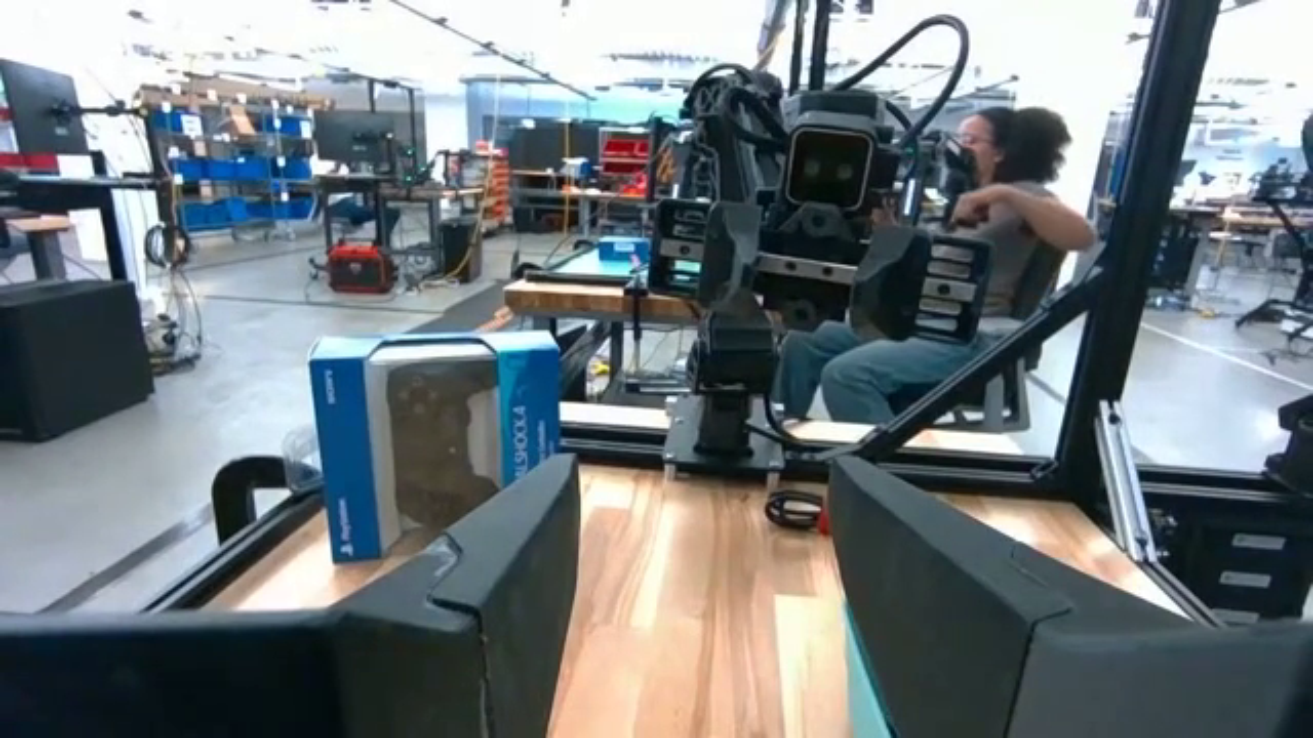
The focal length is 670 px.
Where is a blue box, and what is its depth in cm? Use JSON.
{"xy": [435, 400], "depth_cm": 51.1}
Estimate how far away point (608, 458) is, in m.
0.693
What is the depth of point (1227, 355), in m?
3.861
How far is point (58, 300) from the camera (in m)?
2.365
